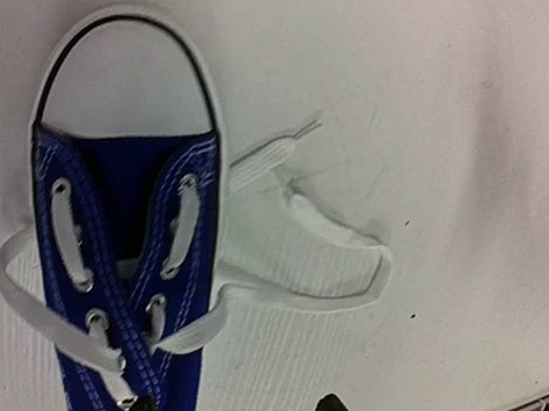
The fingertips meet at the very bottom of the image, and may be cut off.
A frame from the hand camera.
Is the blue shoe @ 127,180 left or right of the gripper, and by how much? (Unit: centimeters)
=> The TCP must translate sideways to align with the blue shoe @ 127,180, by 4.3 cm left.
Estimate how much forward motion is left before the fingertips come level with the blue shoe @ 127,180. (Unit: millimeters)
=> Ignoring sideways offset, the blue shoe @ 127,180 is ahead of the fingertips along the gripper's pointing direction by 69 mm.
